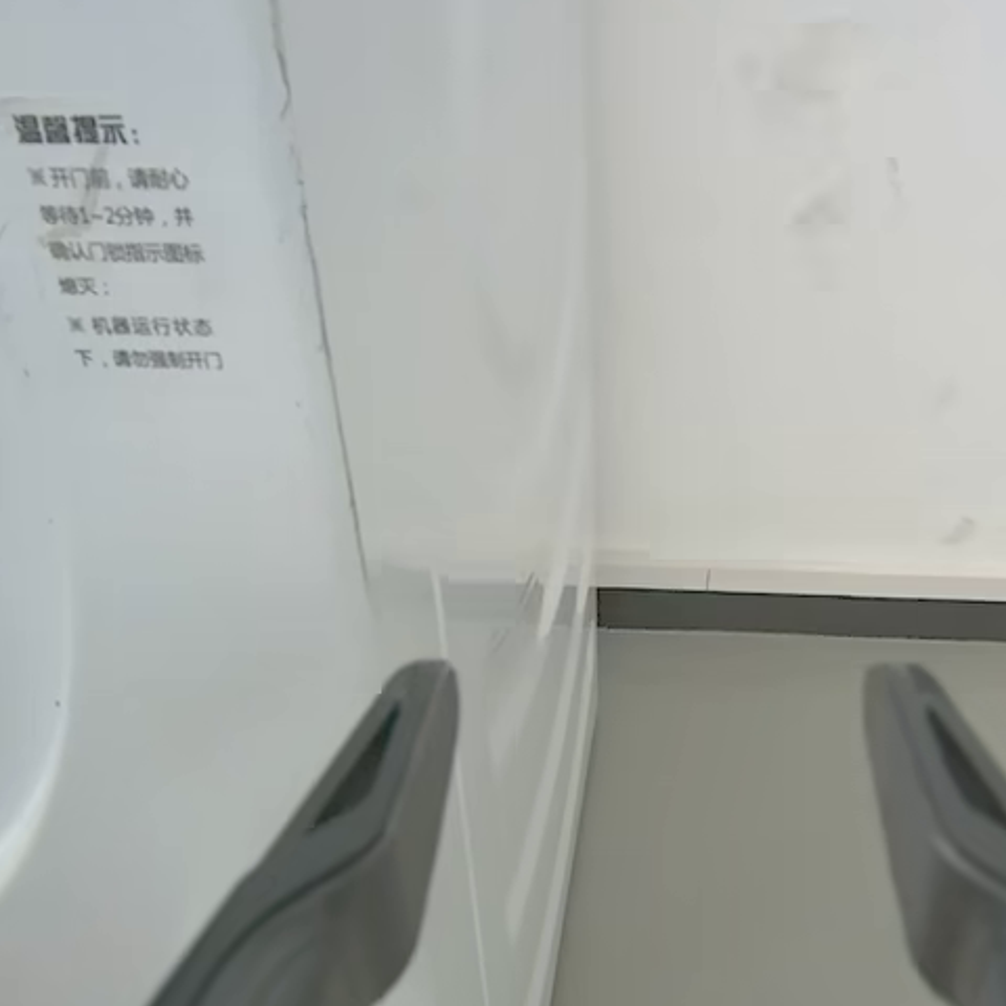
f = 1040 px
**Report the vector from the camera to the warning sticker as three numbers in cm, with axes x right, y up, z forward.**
(-9.8, 7.1, 19.3)

